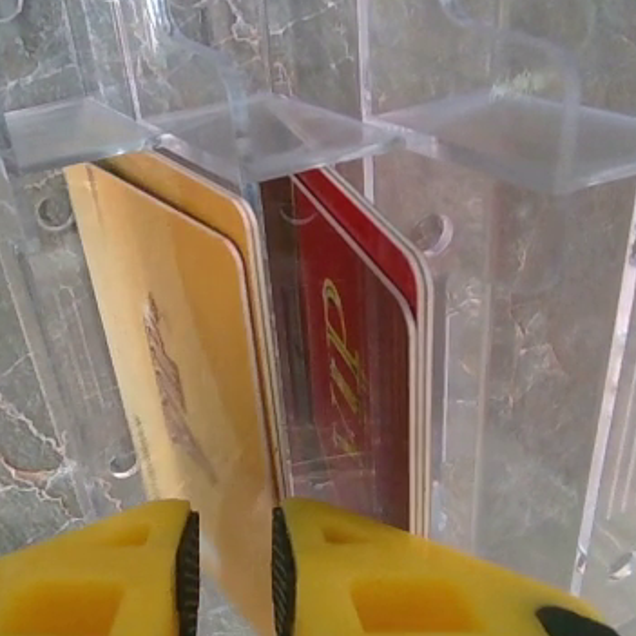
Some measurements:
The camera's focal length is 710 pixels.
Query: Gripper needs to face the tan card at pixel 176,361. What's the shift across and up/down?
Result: 1.0 cm left / 1.0 cm up.
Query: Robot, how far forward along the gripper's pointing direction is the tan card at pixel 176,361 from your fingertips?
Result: 2.5 cm.
